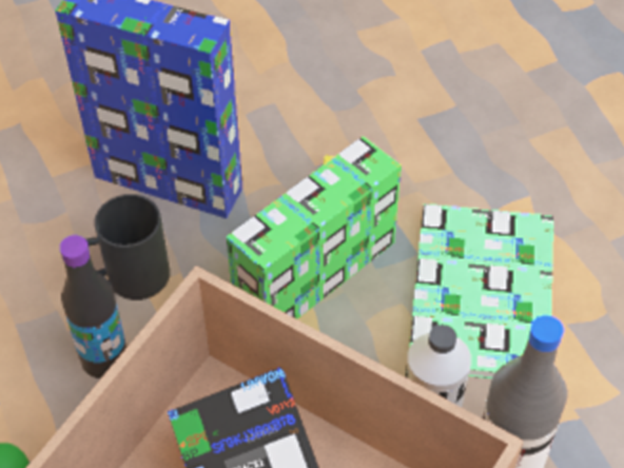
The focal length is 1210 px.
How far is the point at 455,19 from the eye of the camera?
5.922 ft

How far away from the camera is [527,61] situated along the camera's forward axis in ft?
5.75

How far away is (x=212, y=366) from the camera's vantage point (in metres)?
1.45

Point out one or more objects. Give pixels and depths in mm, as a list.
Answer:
- bottle (440, 364): 1307 mm

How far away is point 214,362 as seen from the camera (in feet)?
4.76

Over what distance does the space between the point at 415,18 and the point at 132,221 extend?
1.867 feet

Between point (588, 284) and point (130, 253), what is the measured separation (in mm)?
568

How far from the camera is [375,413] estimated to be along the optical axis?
51.87 inches

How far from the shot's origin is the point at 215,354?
1.45 m

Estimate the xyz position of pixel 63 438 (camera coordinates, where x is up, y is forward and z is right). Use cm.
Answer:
(-20.8, 120.3, -25.2)

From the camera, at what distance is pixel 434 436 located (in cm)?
127.8

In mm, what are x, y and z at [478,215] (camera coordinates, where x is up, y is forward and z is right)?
(22, 1565, 212)

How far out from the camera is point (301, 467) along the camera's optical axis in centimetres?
125.2
